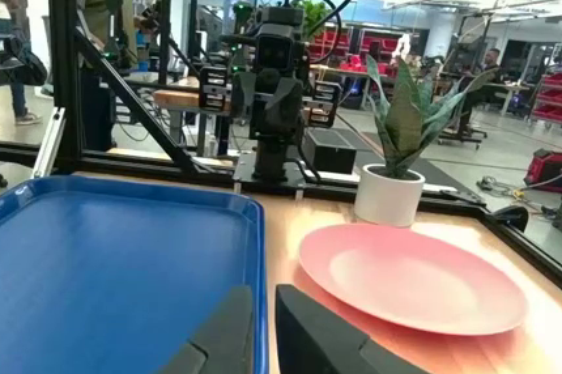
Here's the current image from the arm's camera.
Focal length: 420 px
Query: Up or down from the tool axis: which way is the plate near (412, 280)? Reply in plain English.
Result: It's down in the gripper's frame.
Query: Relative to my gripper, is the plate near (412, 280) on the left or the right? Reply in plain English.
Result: It's right for the plate near (412, 280).
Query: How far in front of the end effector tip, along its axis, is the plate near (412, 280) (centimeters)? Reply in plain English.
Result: 35.5 cm forward.
